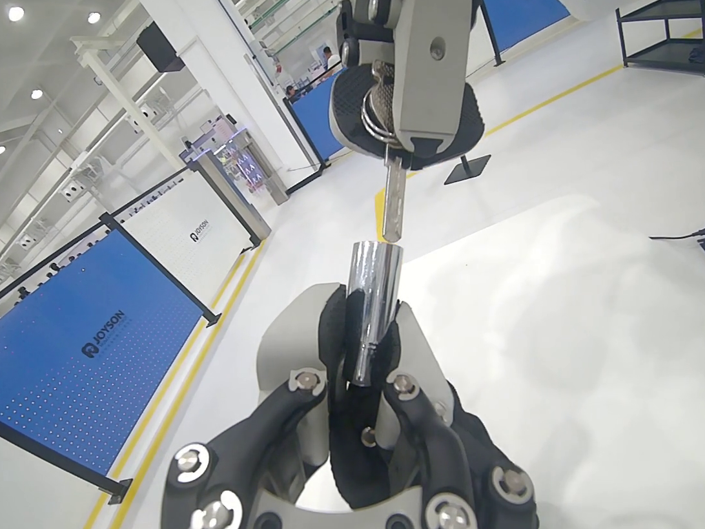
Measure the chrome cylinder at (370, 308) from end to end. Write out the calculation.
Actual size ≈ 5.0 cm
Endpoints: (361, 386), (378, 242)
Size in pixels = sqrt((378 - 361)^2 + (386 - 242)^2) = 145 px
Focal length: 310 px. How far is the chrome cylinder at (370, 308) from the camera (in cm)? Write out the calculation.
Distance = focal length * actual size / size in pixels = 310 * 5.0 / 145 = 10.7 cm
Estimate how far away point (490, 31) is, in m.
3.783
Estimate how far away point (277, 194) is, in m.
4.932
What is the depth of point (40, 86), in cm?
440.1
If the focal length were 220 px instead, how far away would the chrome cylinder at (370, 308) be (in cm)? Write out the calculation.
Distance = focal length * actual size / size in pixels = 220 * 5.0 / 145 = 7.6 cm
